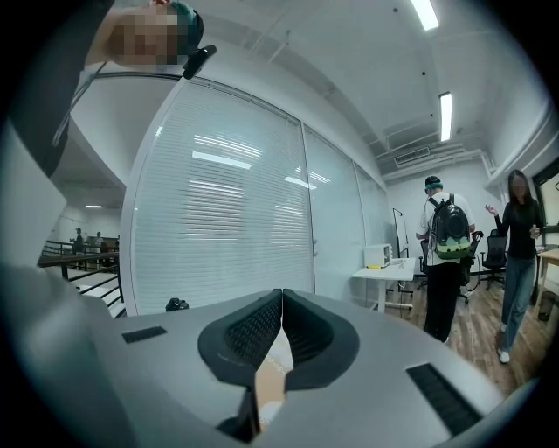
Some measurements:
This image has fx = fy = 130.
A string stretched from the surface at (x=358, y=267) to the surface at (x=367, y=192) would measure 125cm.
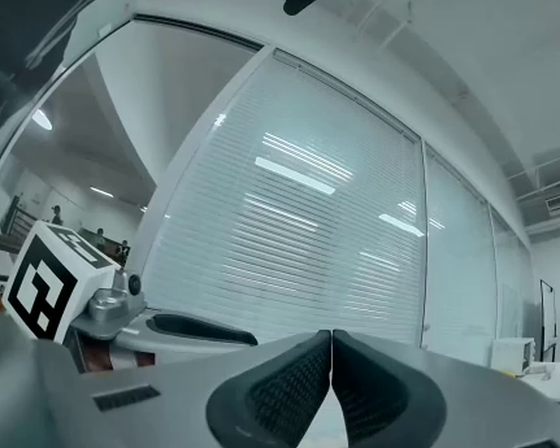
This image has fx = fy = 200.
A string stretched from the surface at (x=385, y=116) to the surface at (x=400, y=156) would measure 29cm.
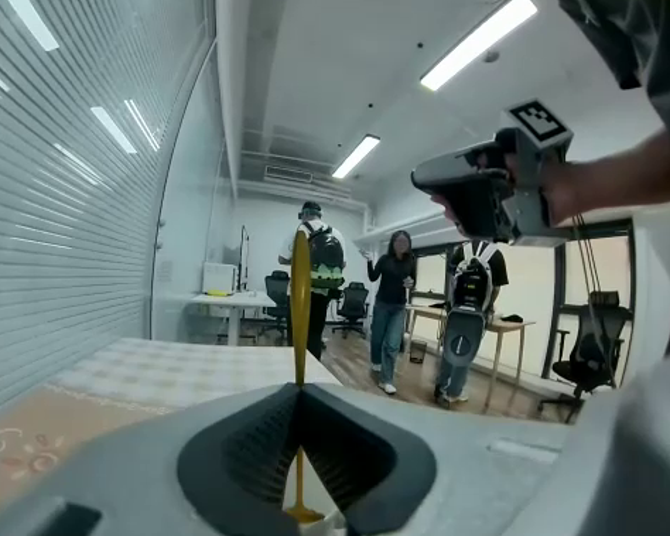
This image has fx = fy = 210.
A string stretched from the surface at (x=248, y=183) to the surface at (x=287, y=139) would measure 111cm.
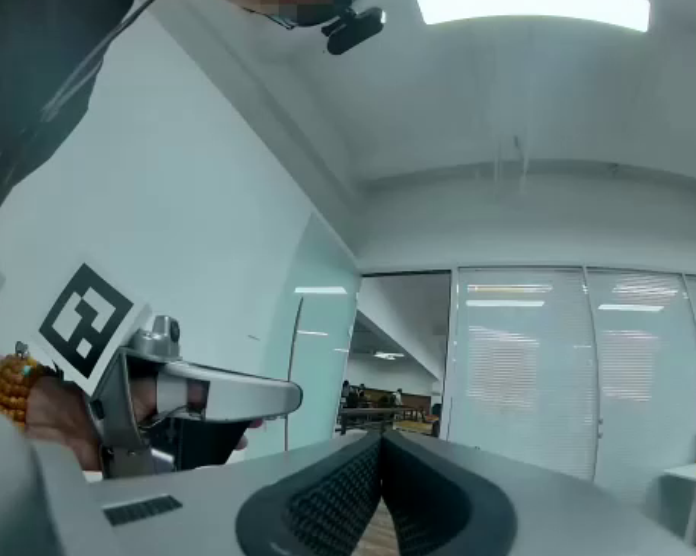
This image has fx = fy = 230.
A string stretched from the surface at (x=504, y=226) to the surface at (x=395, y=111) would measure 140cm.
